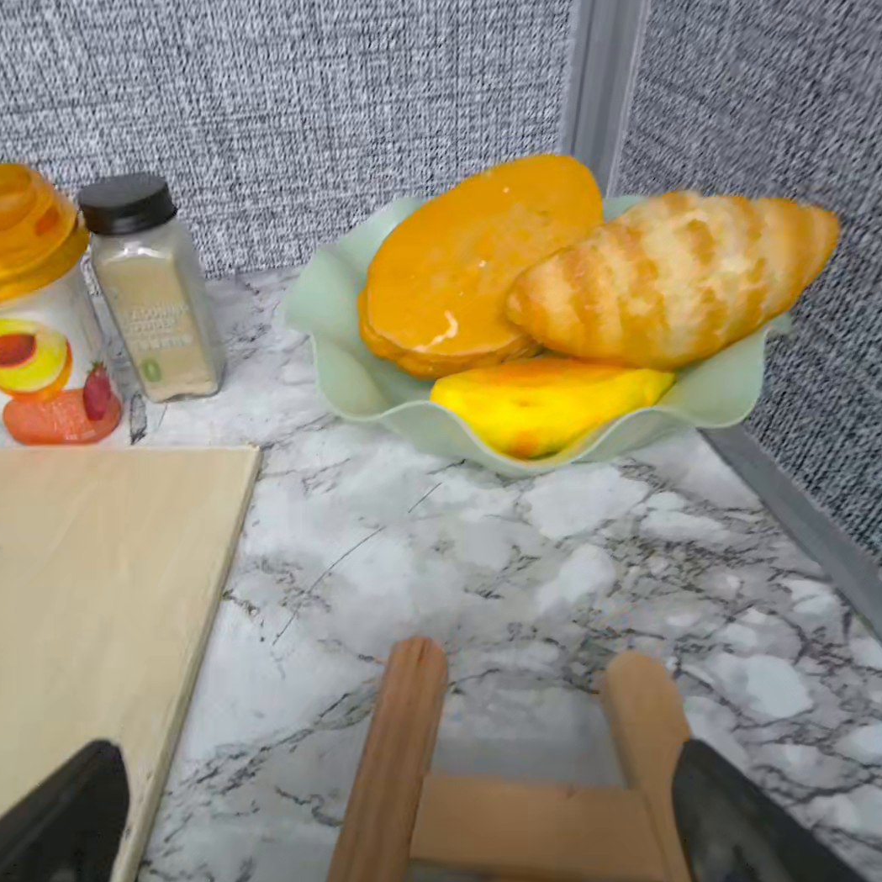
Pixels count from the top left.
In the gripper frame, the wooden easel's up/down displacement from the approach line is 6.3 centimetres down.
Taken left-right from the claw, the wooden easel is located 3.8 centimetres to the right.
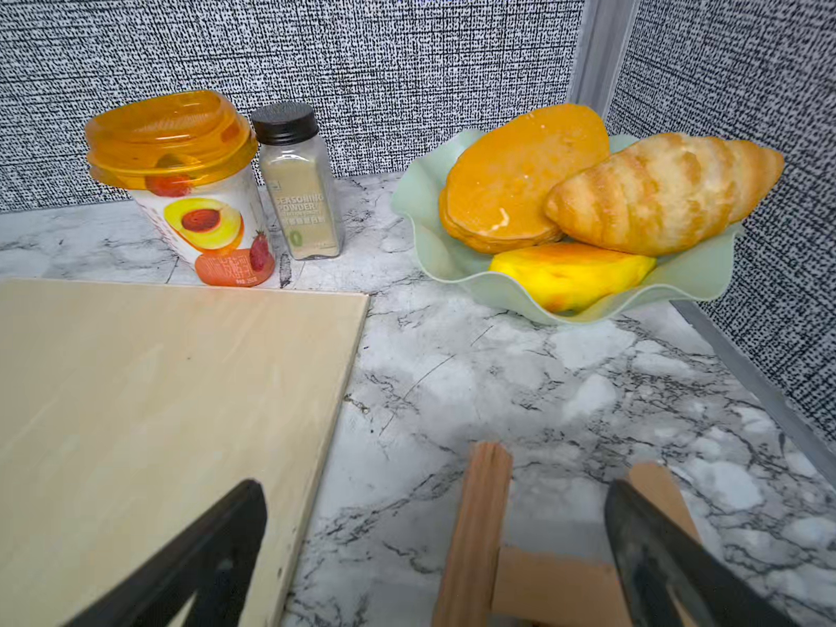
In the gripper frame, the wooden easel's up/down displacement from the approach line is 5.7 centimetres down.
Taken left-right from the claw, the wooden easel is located 4.3 centimetres to the right.
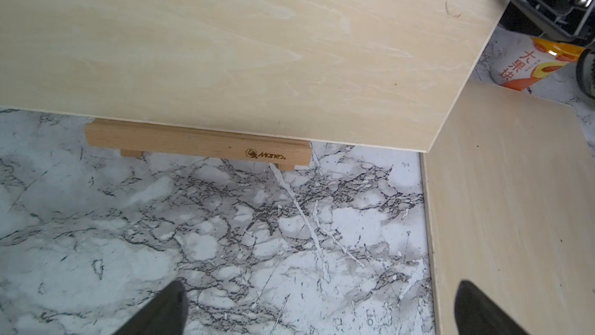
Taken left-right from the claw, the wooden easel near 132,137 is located 15.8 centimetres to the left.
